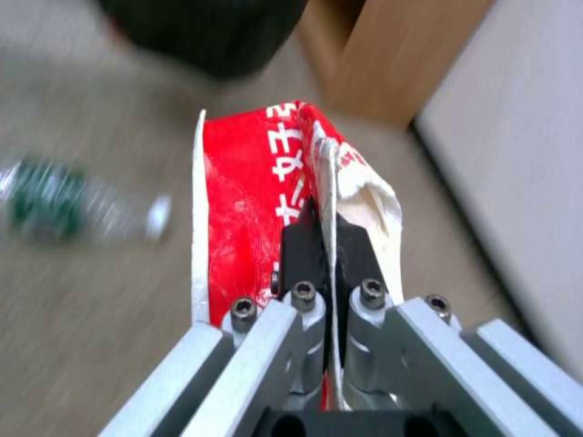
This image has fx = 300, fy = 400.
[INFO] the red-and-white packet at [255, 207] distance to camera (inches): 6.1
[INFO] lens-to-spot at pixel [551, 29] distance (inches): 24.5
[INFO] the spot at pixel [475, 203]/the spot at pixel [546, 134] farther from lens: spot at pixel [475, 203]
